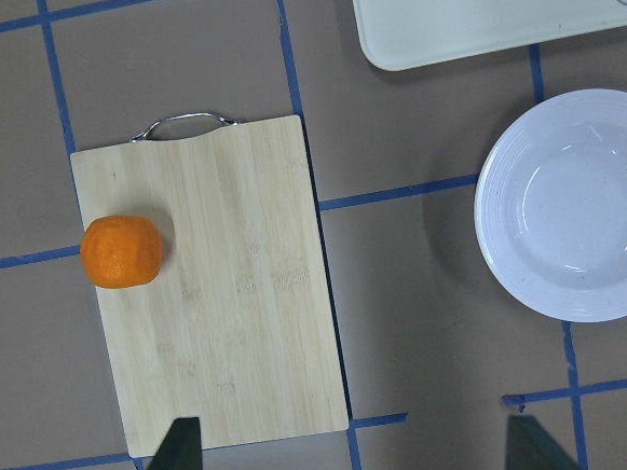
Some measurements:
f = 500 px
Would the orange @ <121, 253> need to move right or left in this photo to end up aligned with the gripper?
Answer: right
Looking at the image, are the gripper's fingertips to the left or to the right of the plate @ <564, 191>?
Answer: left
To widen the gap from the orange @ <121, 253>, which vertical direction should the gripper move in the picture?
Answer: down
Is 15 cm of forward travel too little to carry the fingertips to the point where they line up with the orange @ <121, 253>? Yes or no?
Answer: yes
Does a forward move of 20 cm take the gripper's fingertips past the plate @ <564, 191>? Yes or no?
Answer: no
